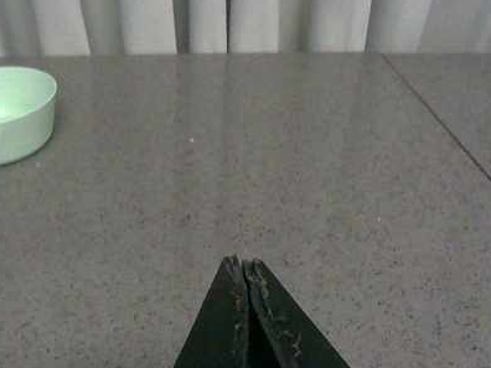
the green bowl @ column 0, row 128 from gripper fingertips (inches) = 12.7
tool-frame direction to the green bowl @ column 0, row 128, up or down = down
